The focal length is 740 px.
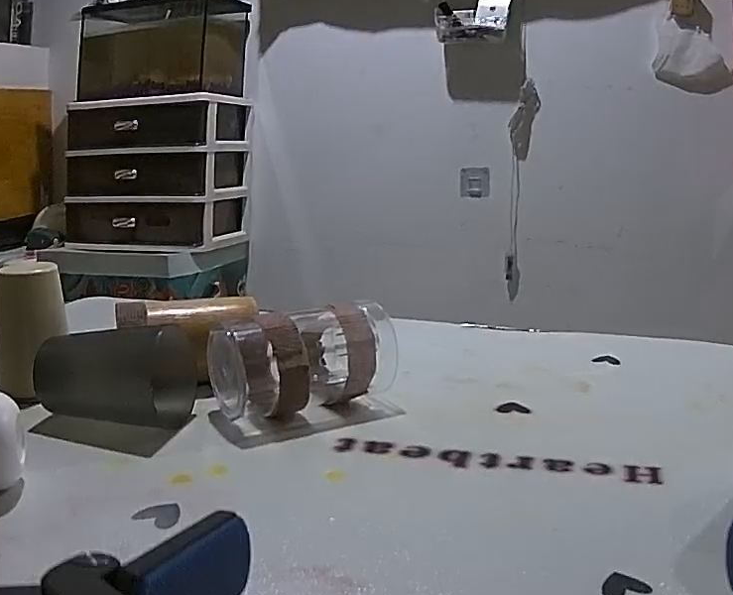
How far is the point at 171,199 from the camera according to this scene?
133.4cm

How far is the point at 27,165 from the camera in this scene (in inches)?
62.16

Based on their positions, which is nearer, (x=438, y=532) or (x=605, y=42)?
(x=438, y=532)

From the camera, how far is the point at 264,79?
147.1 cm

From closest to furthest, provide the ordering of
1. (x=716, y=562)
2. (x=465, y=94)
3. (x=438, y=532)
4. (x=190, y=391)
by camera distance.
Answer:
1. (x=716, y=562)
2. (x=438, y=532)
3. (x=190, y=391)
4. (x=465, y=94)

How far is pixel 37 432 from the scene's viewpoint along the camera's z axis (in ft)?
1.668

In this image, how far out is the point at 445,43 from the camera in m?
1.345

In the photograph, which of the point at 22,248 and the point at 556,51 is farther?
the point at 22,248

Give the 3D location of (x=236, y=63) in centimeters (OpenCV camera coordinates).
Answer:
(-27.3, -46.8, 143.2)

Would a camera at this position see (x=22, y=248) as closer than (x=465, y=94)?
No

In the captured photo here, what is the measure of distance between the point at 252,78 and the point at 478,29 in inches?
18.82

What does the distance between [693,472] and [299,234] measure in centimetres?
115.7

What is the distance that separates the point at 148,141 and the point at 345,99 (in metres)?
0.392

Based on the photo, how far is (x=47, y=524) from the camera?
0.382m

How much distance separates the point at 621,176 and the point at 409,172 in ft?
1.327

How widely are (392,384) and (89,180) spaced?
99.1 centimetres

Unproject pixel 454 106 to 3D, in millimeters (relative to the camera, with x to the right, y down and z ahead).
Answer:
(160, -362, 1366)

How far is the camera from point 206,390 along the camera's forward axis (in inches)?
23.72

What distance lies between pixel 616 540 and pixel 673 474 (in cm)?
10.1

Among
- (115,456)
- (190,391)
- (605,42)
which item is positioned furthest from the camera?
(605,42)

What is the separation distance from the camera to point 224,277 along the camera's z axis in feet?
4.769

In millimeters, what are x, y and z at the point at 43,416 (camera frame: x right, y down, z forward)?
(-260, 89, 544)

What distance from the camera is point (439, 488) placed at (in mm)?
432
